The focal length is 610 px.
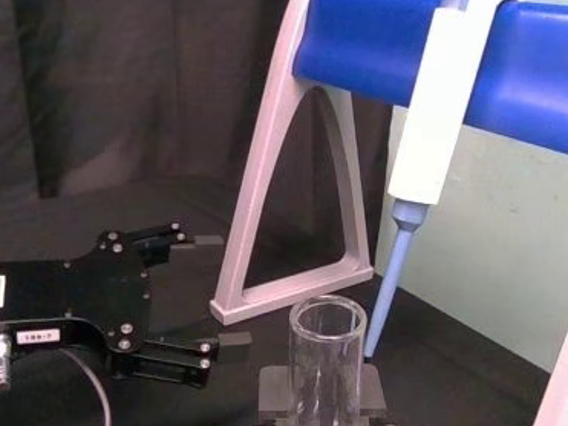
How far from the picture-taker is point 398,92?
369mm

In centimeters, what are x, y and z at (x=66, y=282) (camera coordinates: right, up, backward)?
(-11.9, -3.8, -32.8)

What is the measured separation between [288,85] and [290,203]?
0.480 metres

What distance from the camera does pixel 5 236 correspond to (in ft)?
2.092

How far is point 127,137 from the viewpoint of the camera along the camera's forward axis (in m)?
0.775

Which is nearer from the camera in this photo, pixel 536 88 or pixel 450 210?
pixel 536 88

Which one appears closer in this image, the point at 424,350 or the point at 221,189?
the point at 424,350

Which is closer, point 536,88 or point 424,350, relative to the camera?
point 536,88

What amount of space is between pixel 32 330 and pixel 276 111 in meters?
0.244

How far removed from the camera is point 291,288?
1.805 ft

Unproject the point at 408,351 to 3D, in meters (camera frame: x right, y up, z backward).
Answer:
(0.099, -0.110, -0.487)

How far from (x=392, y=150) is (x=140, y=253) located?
57.9 cm

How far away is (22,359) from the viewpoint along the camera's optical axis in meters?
0.446

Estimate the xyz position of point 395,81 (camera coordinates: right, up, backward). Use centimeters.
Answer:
(6.9, 8.1, -37.0)

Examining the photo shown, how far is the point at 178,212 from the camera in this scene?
2.340 ft

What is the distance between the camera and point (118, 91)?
2.433 feet

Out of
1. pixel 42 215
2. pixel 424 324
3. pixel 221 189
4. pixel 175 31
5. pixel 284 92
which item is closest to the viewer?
pixel 284 92

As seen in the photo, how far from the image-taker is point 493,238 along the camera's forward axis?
834 mm

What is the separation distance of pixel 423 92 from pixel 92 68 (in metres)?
0.512

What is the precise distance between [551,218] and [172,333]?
0.508 metres

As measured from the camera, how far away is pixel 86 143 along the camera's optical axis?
29.37 inches

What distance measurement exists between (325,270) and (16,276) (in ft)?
1.042

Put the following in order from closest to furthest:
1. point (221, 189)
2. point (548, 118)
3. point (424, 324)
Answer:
point (548, 118)
point (424, 324)
point (221, 189)
